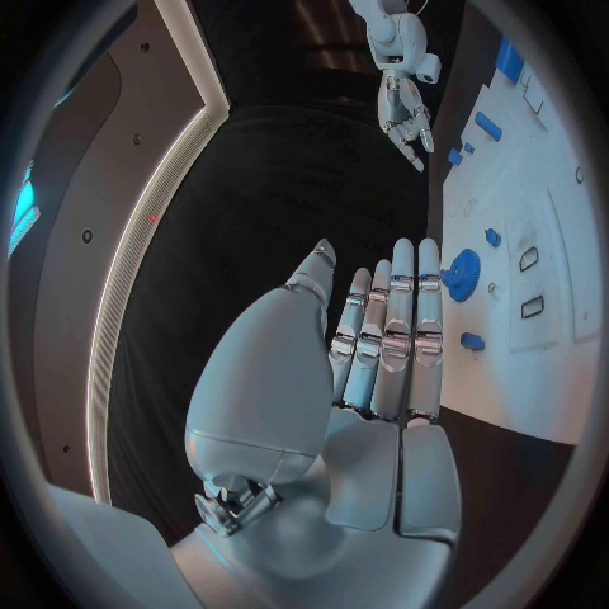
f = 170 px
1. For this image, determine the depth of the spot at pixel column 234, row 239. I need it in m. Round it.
0.63m
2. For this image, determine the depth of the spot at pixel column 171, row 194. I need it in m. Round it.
0.80m
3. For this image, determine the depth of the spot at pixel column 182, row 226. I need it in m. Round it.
0.70m
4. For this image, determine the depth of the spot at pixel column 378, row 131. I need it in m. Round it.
0.66m
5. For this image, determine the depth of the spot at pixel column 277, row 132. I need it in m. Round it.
0.75m
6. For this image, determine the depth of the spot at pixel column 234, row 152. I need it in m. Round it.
0.77m
